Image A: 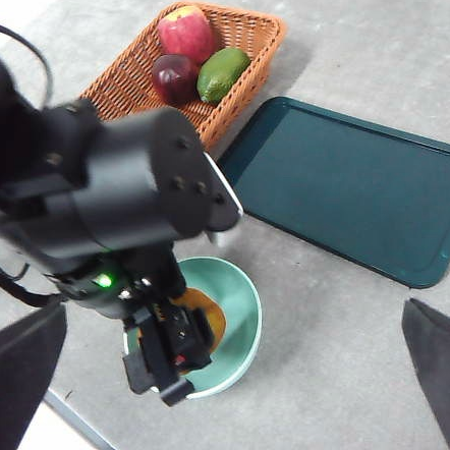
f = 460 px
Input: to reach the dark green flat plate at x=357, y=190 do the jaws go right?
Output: Yes.
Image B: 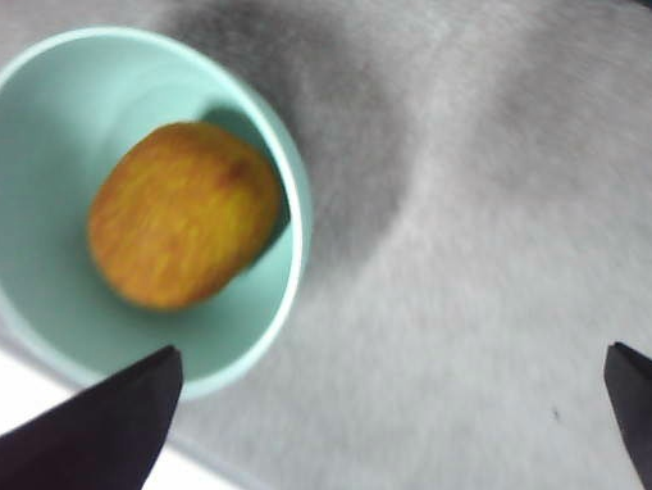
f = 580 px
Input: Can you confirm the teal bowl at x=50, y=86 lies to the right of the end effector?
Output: No.
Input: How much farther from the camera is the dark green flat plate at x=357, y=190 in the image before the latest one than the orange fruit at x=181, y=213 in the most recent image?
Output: 28.1 cm.
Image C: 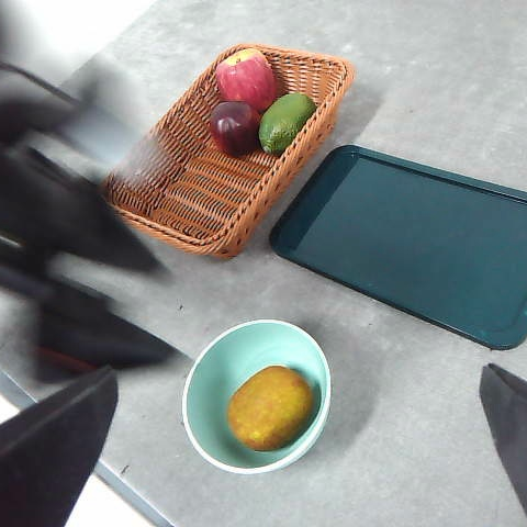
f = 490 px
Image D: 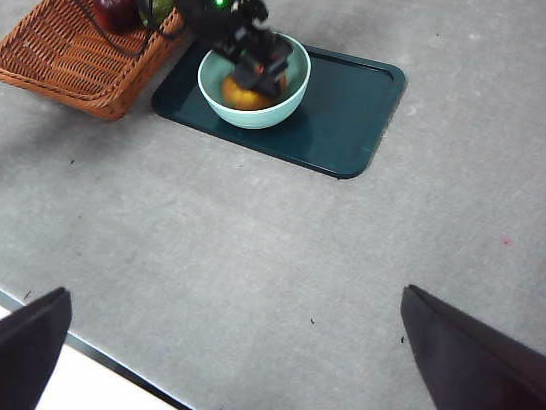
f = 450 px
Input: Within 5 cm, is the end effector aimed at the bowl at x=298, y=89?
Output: No.
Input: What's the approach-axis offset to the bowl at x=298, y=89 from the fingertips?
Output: 37.7 cm.
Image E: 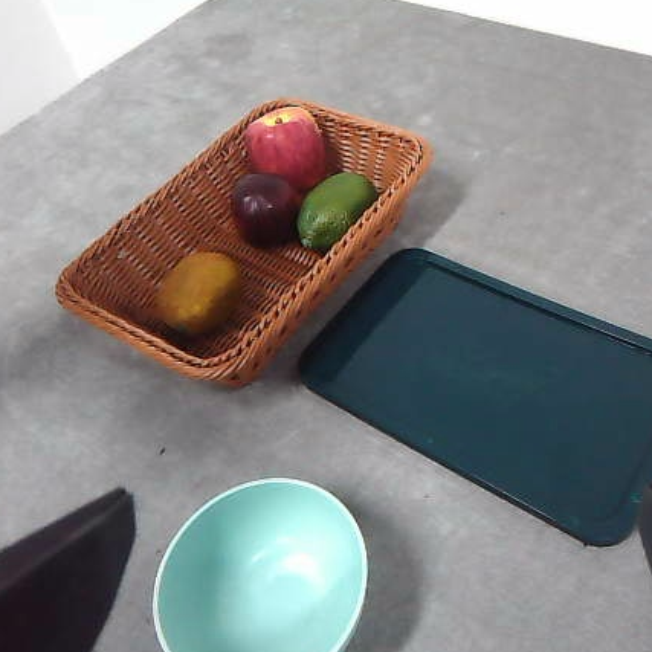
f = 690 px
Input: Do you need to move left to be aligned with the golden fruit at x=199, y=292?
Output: Yes.
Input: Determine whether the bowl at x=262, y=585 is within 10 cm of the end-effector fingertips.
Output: No.
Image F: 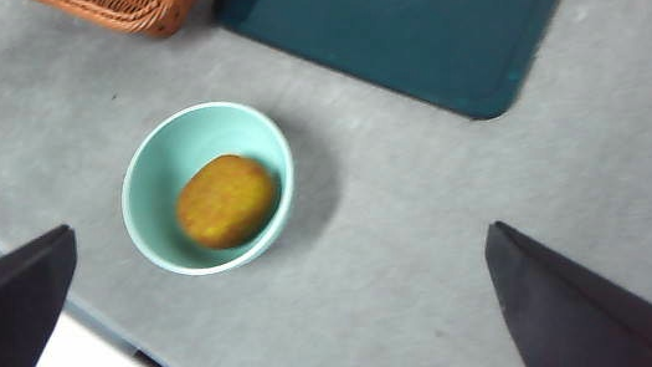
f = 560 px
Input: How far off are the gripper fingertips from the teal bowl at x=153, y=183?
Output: 30.2 cm.
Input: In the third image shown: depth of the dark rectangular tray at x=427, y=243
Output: 47.7 cm.
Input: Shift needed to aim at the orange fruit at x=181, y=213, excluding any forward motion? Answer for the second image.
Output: 7.2 cm left; 0.5 cm up.
